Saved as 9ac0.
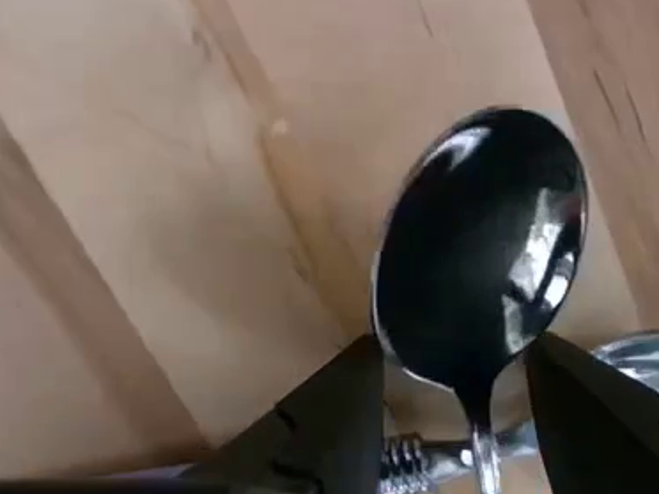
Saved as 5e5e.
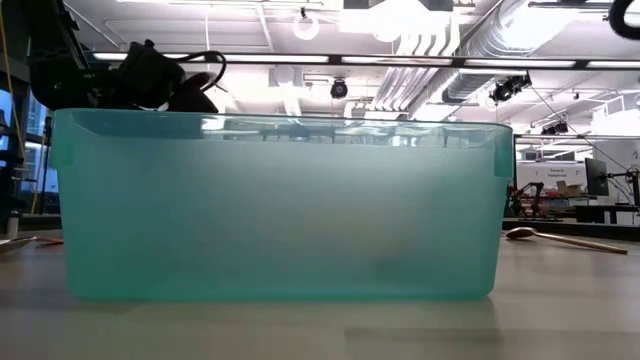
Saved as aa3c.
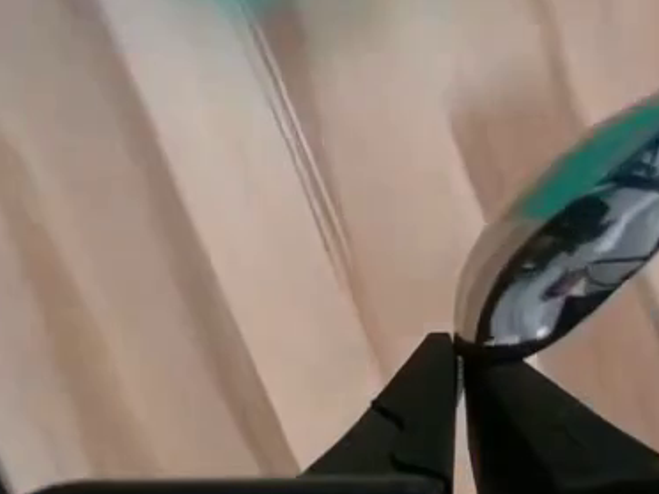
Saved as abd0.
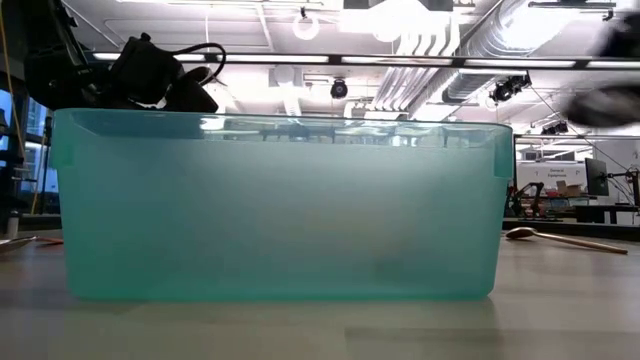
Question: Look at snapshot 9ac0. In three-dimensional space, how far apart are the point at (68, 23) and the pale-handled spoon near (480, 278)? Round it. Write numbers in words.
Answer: three inches

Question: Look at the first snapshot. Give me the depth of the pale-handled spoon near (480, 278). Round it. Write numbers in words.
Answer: four inches

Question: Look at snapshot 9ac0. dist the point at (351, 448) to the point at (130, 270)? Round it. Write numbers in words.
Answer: two inches

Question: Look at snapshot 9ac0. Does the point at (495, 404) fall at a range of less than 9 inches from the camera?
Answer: yes

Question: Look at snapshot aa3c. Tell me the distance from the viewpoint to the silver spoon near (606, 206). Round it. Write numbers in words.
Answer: three inches

